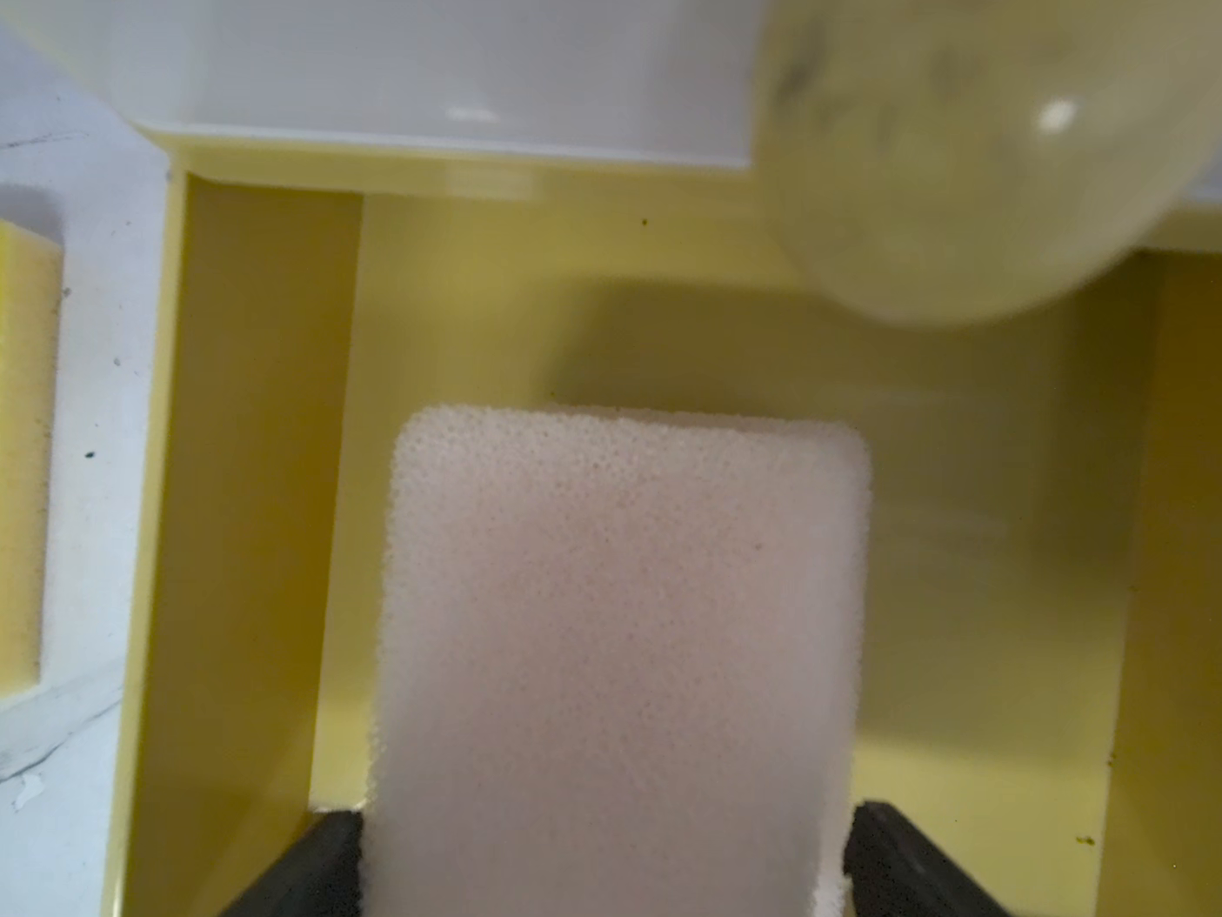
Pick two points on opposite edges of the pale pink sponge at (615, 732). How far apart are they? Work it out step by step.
Actual size ≈ 7.2 cm
Opposite edges: (376, 715), (849, 749)
Size in pixels = √((849 − 376)² + (749 − 715)²) = 474 px
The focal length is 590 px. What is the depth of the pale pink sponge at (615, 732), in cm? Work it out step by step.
Distance from the camera = focal length × actual size ÷ size in pixels = 590 × 7.2 ÷ 474 = 9.0 cm
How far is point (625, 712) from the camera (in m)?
0.087
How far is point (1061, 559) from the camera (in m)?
0.136
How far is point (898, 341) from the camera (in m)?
0.139
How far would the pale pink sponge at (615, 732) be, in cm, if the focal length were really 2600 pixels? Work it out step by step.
Distance from the camera = focal length × actual size ÷ size in pixels = 2600 × 7.2 ÷ 474 = 39.5 cm
